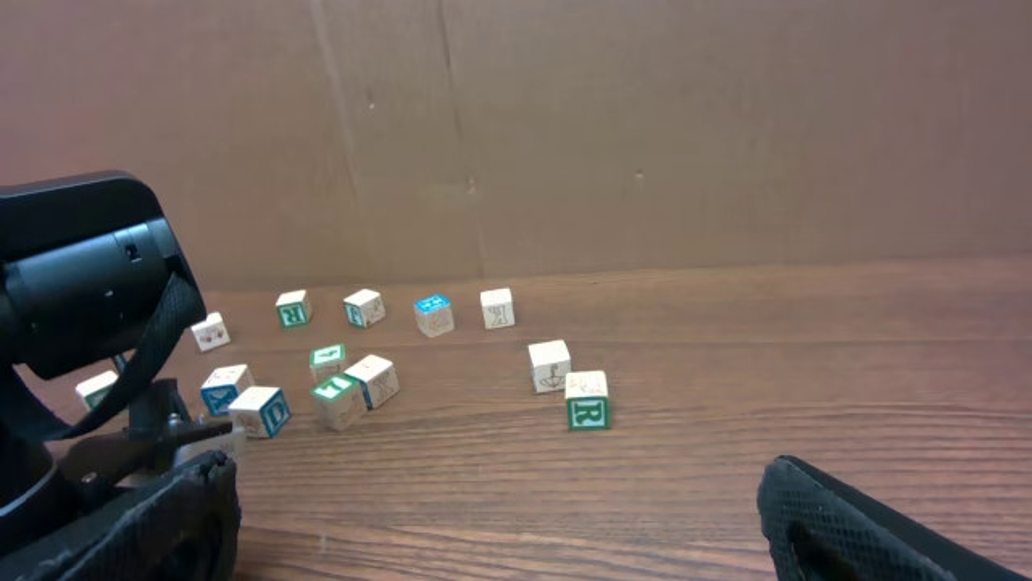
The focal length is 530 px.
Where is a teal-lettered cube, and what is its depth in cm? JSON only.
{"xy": [586, 381], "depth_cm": 38.6}
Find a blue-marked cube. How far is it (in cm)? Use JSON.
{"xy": [231, 380], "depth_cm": 45.5}
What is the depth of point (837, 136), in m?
0.530
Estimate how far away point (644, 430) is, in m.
0.375
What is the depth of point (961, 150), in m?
0.514
